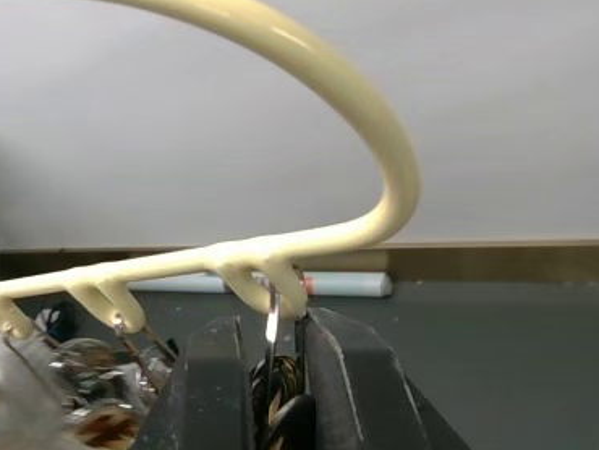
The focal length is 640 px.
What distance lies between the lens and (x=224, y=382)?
73 mm

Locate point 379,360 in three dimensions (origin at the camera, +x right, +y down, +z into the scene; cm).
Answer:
(0.9, 1.6, 7.7)

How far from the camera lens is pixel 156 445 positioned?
0.07 meters

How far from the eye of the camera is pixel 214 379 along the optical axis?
0.240 feet

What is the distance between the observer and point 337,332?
83 millimetres

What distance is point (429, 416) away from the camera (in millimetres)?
71

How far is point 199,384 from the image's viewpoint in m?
0.07

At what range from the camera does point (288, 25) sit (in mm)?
71

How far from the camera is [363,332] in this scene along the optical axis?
8.4 centimetres

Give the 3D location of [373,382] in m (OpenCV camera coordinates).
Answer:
(0.008, 0.018, 0.074)

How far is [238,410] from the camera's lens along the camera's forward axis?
0.07 metres
